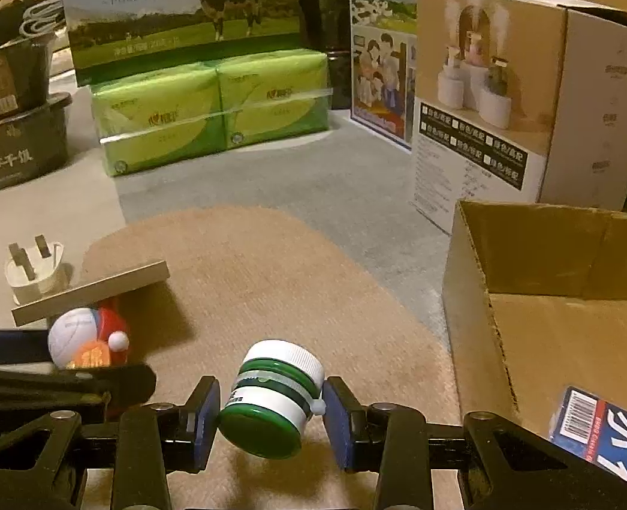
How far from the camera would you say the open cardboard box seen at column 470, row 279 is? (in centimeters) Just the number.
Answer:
19
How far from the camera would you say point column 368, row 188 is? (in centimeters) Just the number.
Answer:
39
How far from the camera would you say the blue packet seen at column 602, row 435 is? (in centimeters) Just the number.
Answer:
14
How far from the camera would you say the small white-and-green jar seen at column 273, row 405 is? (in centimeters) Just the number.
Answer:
12
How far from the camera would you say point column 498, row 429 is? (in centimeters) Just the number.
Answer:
8
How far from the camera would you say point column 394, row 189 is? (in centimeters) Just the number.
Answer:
39
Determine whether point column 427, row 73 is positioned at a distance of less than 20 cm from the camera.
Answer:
no
